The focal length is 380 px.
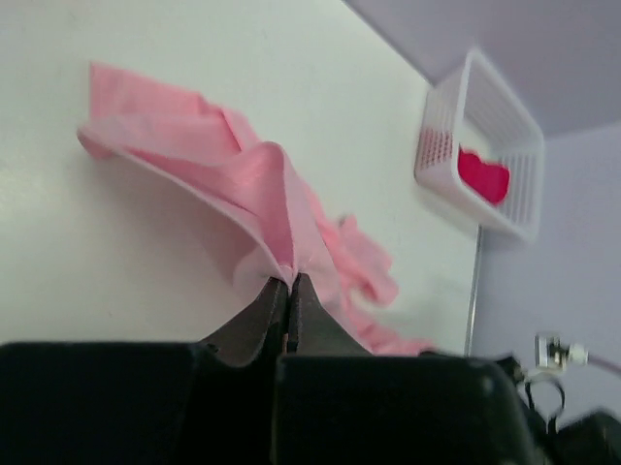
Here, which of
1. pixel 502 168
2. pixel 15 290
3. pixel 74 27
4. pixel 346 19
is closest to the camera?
pixel 15 290

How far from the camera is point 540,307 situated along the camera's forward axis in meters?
0.78

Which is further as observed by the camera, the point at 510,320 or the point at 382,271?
the point at 510,320

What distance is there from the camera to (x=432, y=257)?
730 millimetres

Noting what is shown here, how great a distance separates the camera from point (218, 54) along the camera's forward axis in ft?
1.51

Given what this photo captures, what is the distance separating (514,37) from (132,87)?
58.5 centimetres

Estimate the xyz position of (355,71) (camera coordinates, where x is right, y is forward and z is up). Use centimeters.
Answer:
(7.6, 61.3, 26.6)

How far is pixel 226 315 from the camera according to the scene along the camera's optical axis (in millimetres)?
456

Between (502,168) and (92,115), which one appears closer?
(92,115)

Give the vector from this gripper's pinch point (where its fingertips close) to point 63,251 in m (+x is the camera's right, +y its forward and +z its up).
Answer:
(-0.225, 0.204, 0.002)

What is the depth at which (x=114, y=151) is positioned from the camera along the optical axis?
0.37 meters

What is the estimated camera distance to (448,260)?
76.7cm

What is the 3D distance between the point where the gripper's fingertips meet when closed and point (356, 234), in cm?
44.8

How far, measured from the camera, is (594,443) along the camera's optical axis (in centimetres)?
37.3

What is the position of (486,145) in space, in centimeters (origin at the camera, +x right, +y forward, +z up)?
(41.4, 87.9, 20.8)

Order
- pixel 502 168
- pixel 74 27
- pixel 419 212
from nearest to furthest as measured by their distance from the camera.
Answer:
pixel 74 27 < pixel 419 212 < pixel 502 168

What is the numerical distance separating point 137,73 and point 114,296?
23.6 cm

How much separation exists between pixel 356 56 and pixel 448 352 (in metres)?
0.58

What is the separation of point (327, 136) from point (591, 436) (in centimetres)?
47.4

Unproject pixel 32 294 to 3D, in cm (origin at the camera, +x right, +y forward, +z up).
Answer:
(-24.8, 33.7, -5.4)

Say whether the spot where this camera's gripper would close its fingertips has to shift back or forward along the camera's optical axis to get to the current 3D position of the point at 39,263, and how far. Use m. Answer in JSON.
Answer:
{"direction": "forward", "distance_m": 0.192}

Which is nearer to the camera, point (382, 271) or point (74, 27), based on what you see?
point (74, 27)

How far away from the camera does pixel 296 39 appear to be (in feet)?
1.77

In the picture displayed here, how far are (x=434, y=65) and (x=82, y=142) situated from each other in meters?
0.61

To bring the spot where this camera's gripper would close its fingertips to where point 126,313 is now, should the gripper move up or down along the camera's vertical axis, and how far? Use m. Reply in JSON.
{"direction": "down", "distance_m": 0.063}

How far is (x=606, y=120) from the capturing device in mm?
763

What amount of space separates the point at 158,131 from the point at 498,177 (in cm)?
67.6
